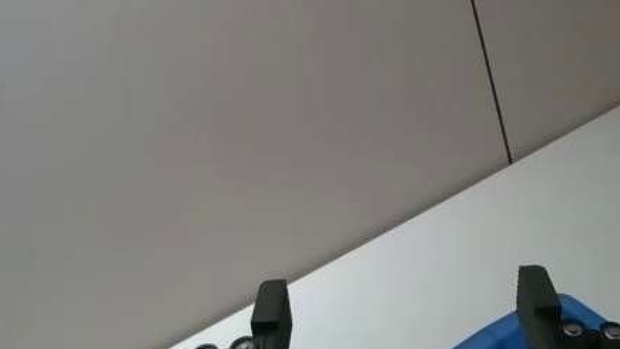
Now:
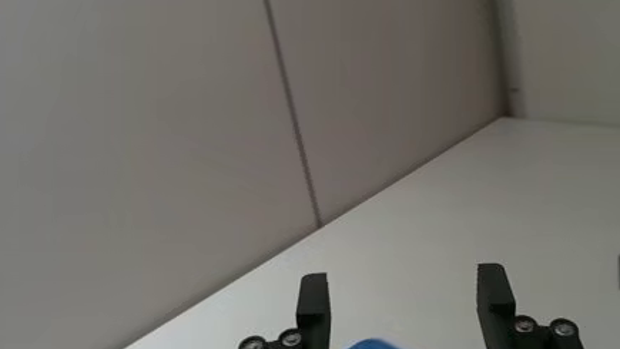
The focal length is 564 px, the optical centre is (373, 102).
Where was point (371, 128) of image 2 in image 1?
[570, 58]
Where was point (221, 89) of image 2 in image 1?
[405, 19]
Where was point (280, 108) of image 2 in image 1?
[467, 38]
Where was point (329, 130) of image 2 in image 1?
[522, 60]
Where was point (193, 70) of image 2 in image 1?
[376, 1]
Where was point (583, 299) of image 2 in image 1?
out of view
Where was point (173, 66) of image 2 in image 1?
out of view
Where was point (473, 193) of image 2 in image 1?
out of view
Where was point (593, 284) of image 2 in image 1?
out of view
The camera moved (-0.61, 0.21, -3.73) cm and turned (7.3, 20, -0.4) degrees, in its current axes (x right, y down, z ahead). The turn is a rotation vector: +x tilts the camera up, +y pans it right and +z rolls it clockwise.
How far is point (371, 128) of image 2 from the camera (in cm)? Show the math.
Match in image 1: (570, 58)
Lens distortion: small
Without the rotation = (570, 58) rotated by (-7.3, -20, 0.4) degrees = (365, 132)
Disparity in x = 365 − 371 = -6 px, too small to triangulate
Estimated depth ≈ 75.5 cm
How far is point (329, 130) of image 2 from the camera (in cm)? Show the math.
Match in image 1: (522, 60)
Lens distortion: small
Without the rotation = (522, 60) rotated by (-7.3, -20, 0.4) degrees = (321, 133)
Disparity in x = 321 − 329 = -8 px, too small to triangulate
Estimated depth ≈ 70.4 cm
